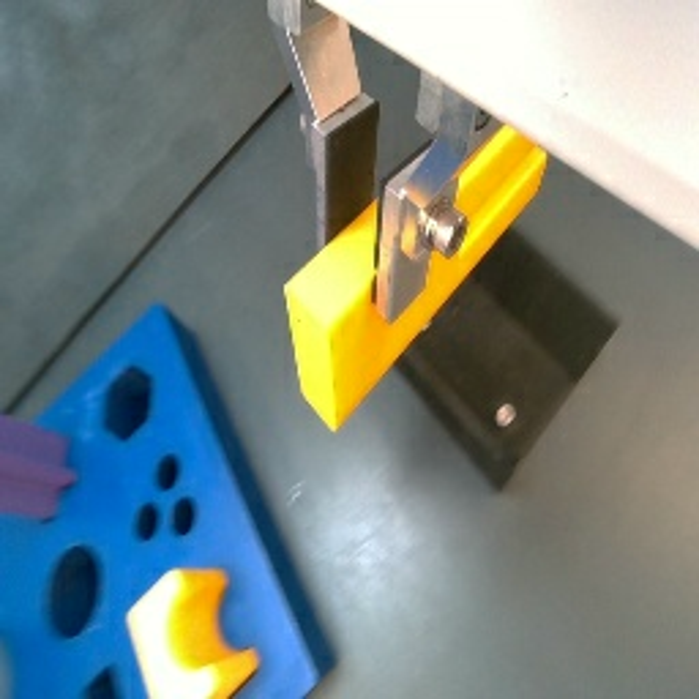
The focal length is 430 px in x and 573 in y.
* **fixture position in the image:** (520, 369)
